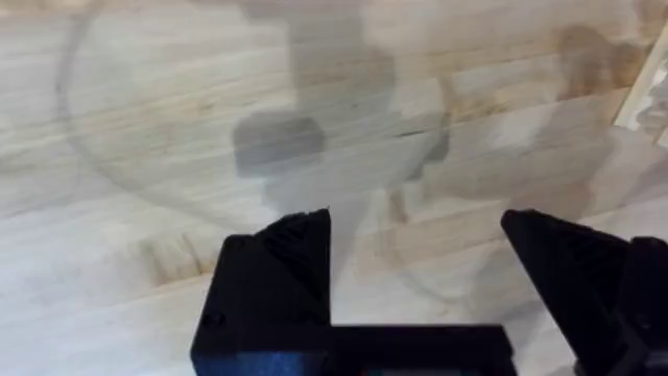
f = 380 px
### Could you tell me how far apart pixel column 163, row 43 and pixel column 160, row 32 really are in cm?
0.7cm

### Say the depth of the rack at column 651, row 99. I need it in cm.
36.7cm

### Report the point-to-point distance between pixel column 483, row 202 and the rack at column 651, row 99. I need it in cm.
18.5cm

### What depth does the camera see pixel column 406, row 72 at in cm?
32.7cm

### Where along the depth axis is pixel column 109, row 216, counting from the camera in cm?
31.3cm

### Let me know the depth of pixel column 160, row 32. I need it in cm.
27.9cm

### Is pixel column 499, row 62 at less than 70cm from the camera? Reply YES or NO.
YES

